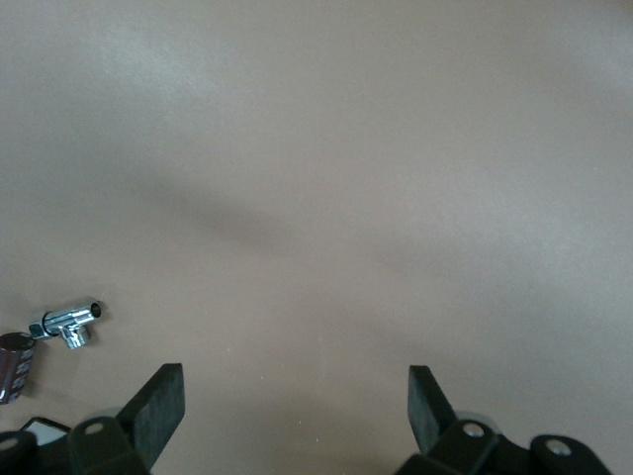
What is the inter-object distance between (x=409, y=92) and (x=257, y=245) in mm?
184

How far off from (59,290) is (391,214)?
1.036ft

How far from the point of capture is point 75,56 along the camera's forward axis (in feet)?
1.046

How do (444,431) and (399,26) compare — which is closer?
(444,431)

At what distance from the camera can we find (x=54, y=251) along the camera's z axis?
35.1 cm

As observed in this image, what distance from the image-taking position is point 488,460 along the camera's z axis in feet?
0.312

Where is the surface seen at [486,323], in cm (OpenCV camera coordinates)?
(15.3, 7.5, 35.1)

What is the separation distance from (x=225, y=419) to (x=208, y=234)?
18.6 centimetres

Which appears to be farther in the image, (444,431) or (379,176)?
(379,176)

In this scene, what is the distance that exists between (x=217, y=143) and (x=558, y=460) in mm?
310

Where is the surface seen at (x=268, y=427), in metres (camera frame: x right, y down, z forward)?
(-0.051, 0.184, 0.378)

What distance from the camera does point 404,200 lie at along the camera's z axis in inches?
13.11

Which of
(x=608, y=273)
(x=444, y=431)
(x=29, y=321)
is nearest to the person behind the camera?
(x=444, y=431)

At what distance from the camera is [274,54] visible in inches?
12.37

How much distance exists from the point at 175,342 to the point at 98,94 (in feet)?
0.759

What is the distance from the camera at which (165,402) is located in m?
0.136

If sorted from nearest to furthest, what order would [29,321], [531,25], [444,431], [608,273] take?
[444,431] < [531,25] < [608,273] < [29,321]

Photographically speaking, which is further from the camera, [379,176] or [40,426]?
[40,426]

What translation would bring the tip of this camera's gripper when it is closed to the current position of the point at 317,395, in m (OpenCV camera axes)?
(0.009, 0.086, 0.206)

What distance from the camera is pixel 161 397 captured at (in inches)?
5.21

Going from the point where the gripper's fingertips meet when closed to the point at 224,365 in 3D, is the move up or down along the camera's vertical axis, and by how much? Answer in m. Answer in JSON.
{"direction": "down", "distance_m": 0.057}

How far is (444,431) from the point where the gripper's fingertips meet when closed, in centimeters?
7.1

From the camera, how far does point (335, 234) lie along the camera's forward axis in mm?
340

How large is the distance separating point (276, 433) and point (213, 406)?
2.70 inches

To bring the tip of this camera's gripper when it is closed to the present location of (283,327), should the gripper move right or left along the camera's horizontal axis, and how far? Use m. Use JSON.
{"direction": "left", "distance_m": 0.024}

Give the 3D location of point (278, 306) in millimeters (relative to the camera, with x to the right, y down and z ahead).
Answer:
(-38, 60, 354)

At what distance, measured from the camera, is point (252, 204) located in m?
0.337
